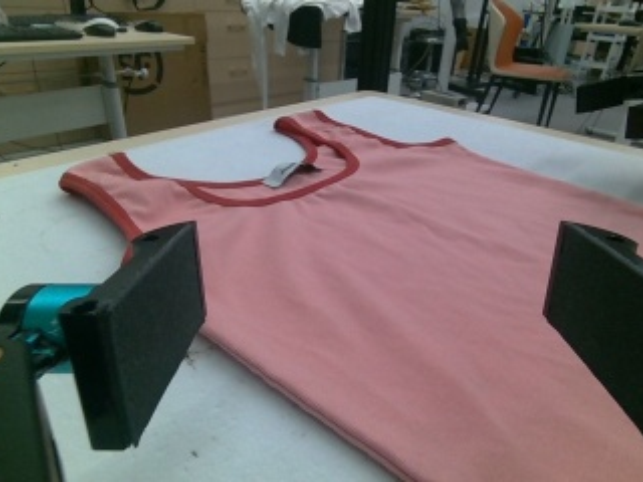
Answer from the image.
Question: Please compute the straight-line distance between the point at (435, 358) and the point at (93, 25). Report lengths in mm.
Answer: roughly 1459mm

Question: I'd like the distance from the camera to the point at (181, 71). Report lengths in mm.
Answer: roughly 2163mm

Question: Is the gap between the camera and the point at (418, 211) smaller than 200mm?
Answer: no

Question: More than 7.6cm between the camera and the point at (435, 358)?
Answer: yes

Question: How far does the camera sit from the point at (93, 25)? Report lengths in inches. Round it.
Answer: roughly 50in

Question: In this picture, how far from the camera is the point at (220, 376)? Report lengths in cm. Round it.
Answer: roughly 17cm

